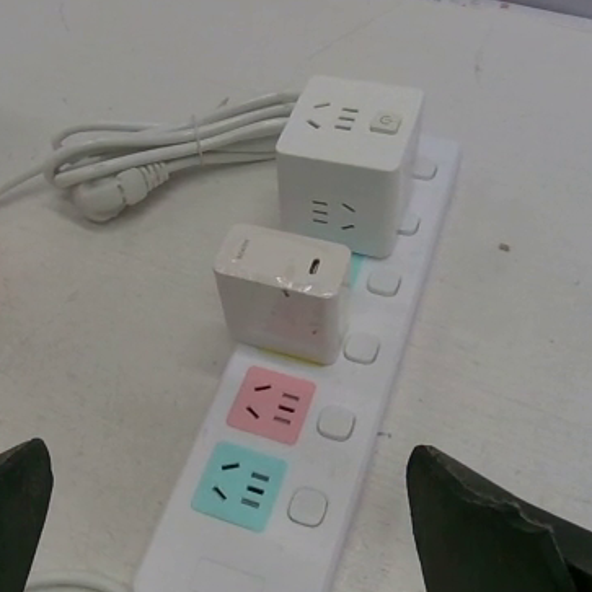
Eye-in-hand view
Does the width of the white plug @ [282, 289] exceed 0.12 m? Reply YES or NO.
NO
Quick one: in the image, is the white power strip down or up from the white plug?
down
